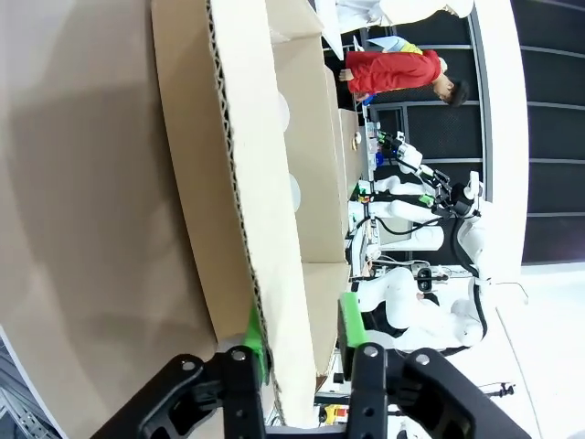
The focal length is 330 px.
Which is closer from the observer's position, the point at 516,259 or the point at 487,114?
the point at 487,114

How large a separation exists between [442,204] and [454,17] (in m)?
4.434

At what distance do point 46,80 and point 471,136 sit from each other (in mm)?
5100

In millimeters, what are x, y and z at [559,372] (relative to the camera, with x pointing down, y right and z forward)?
(1735, 3141, 2678)

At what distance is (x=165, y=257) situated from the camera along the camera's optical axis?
25.6 centimetres

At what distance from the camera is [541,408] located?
240.2 centimetres

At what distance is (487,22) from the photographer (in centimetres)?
340.8

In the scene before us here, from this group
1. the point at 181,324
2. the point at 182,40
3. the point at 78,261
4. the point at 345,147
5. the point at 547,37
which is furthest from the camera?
the point at 547,37

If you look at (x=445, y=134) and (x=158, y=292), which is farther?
(x=445, y=134)

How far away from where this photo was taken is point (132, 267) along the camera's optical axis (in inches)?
8.60

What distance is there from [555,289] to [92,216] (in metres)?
5.697

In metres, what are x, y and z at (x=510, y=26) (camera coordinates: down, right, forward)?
(-2.772, 3.048, 3.299)

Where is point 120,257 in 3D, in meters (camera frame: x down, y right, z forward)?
(0.023, -0.119, 0.207)

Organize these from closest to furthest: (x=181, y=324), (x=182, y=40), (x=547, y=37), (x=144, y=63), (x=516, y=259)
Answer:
(x=182, y=40)
(x=144, y=63)
(x=181, y=324)
(x=547, y=37)
(x=516, y=259)

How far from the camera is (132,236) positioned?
220mm

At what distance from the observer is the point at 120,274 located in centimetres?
20.6

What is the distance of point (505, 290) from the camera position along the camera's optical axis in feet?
14.070

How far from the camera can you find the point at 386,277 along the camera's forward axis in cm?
116.7

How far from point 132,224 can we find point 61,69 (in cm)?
12.0

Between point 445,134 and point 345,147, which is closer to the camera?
point 345,147

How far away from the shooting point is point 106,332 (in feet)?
0.615

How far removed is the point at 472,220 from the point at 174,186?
0.921 meters

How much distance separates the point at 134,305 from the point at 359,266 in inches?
94.34
